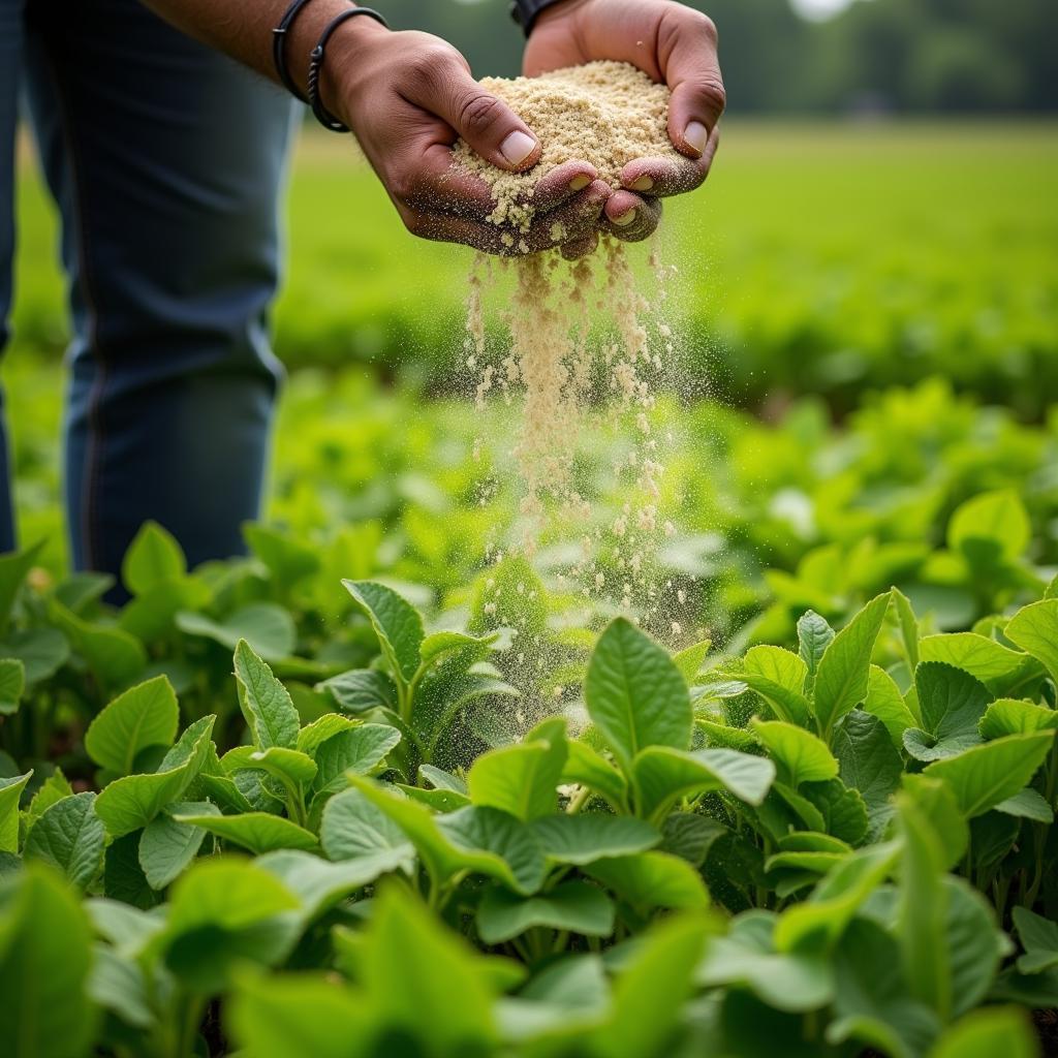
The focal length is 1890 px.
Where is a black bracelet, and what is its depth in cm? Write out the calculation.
Position in the image: (319, 66)
Edge pixels: (316, 120), (350, 7)
Apparent size = sqrt((350 - 316)^2 + (120 - 7)^2) = 118 px
Real size: about 6.5 cm
Distance from the camera = focal length * real size / apparent size = 1890 * 6.5 / 118 = 104.1 cm
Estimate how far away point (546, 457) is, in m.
1.03
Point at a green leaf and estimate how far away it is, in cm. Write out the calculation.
Position in the image: (635, 693)
Edge pixels: (610, 624), (656, 745)
Apparent size = sqrt((656 - 610)^2 + (745 - 624)^2) = 129 px
Real size: about 5.5 cm
Distance from the camera = focal length * real size / apparent size = 1890 * 5.5 / 129 = 80.6 cm
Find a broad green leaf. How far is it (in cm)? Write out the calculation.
Position in the image: (923, 911)
Edge pixels: (908, 797), (941, 1019)
Apparent size = sqrt((941 - 908)^2 + (1019 - 797)^2) = 224 px
Real size: about 8.4 cm
Distance from the camera = focal length * real size / apparent size = 1890 * 8.4 / 224 = 70.9 cm
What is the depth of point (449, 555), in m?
1.29
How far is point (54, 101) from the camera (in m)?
1.33
